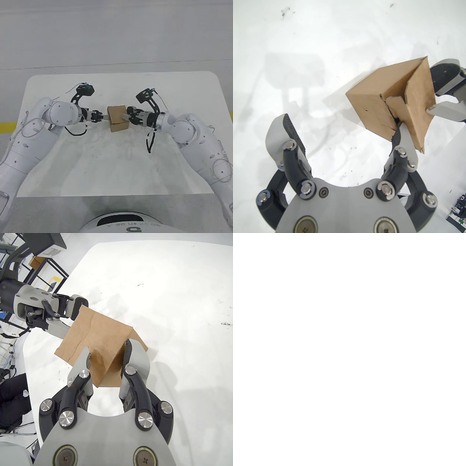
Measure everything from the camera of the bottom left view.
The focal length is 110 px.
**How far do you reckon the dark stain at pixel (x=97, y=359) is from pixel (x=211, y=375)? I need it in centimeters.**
My estimate is 14.9 cm.

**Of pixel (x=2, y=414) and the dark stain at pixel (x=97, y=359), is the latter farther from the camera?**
nope

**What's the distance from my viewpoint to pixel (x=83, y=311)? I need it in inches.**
About 5.5 in from the camera.

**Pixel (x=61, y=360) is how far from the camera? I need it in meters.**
It's 0.298 m away.

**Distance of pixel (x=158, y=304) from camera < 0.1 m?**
nope

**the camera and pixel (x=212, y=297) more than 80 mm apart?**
yep

